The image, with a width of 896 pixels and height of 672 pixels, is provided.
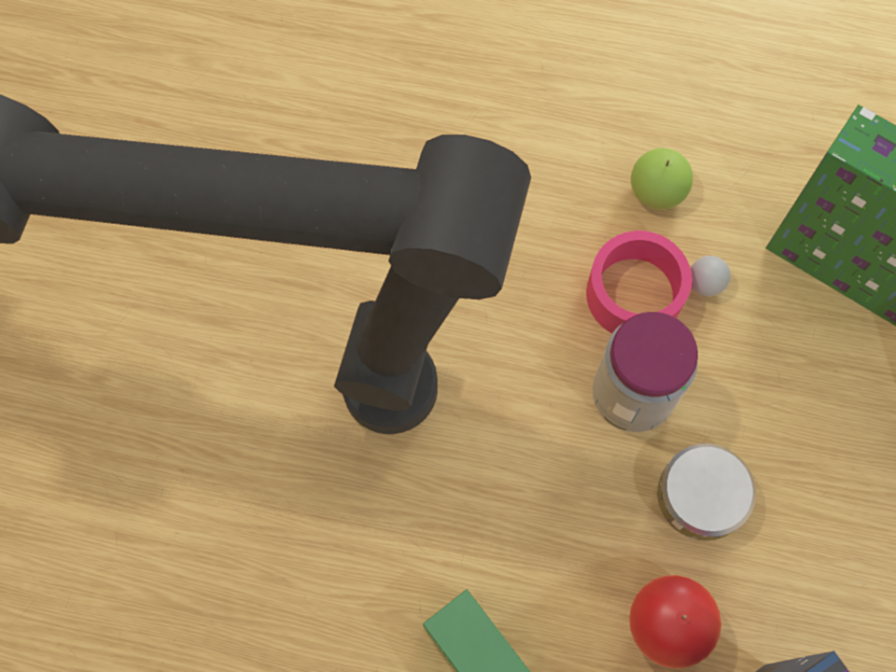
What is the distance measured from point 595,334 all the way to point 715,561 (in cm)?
24.2

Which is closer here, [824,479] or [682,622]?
[682,622]

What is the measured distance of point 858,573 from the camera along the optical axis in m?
1.027

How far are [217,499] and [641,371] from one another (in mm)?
412

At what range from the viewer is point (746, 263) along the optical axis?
112.8cm

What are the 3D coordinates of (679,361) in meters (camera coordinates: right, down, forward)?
(0.197, 0.022, 0.961)

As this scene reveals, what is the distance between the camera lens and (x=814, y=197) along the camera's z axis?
3.302 feet

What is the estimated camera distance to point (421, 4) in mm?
1231

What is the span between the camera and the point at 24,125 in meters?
0.719

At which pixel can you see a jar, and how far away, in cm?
(645, 371), 95.8 cm

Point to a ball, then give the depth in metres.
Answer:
[710, 275], 1.083 metres

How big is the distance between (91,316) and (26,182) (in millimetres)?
430

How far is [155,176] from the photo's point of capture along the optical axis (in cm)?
68.7

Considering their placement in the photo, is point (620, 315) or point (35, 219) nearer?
point (620, 315)

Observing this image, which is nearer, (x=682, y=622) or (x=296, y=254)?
(x=682, y=622)

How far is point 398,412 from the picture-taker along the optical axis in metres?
1.045

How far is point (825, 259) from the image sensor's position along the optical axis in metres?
1.081

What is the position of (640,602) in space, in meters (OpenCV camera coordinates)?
(0.165, 0.229, 0.968)

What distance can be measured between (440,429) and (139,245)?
36.0cm
